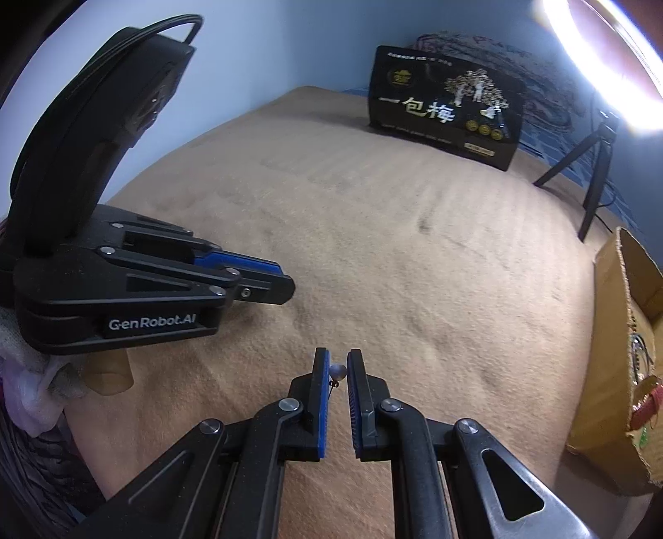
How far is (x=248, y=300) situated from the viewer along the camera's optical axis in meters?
0.131

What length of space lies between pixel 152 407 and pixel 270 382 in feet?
0.311

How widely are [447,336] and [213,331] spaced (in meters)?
0.141

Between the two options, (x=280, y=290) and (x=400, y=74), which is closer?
(x=280, y=290)

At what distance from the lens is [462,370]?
5.65 inches

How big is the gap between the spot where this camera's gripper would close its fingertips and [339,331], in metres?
0.035

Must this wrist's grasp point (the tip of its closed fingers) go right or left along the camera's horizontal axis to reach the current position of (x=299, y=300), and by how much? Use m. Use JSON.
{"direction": "left", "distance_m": 0.025}

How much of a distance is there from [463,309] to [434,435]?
12.3cm

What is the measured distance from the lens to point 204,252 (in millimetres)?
134

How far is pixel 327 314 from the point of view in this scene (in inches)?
6.74

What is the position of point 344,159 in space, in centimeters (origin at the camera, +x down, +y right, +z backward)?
(-16.2, 1.3, -29.2)

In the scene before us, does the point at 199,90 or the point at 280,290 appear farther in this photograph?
the point at 199,90

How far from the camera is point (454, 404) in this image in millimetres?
132

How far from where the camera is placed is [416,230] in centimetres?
21.6

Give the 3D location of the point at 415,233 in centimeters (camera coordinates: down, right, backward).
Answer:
(-4.8, 7.2, -21.3)

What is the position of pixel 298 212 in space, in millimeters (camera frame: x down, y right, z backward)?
(-72, -33, -232)

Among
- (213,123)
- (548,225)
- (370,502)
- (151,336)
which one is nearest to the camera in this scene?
(151,336)

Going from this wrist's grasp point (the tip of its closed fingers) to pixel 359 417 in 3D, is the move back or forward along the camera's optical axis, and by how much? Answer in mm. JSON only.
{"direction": "back", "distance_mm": 51}

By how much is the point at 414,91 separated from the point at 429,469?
418 millimetres

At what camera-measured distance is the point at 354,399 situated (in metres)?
0.087

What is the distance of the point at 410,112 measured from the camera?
11.81 inches

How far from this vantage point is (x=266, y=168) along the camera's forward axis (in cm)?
28.6

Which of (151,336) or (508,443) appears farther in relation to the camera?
(508,443)

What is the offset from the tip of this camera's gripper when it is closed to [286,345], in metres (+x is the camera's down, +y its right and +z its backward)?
(0.001, -0.031, -0.030)

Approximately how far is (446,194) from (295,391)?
0.255 meters

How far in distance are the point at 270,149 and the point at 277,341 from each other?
11.26 inches

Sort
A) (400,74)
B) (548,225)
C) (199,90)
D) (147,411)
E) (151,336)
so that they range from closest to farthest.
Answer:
1. (151,336)
2. (147,411)
3. (548,225)
4. (400,74)
5. (199,90)
